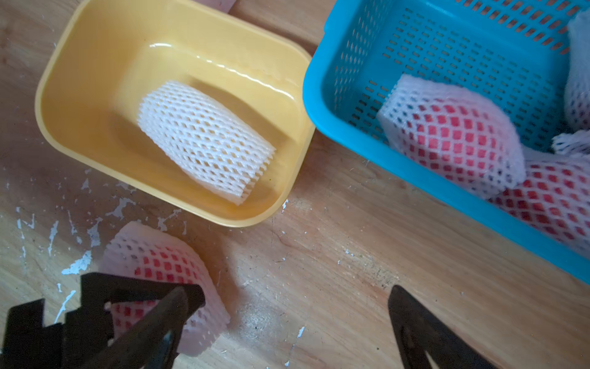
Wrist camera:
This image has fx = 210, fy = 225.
Suppose the picture is rotated 270 degrees clockwise. Is the yellow tub at (64, 121) then in the bottom or top half?
(A) top
(B) bottom

B

Would you need to add to the yellow tub at (64, 121)'s x-coordinate to reach the centre's x?
(A) yes
(B) no

A

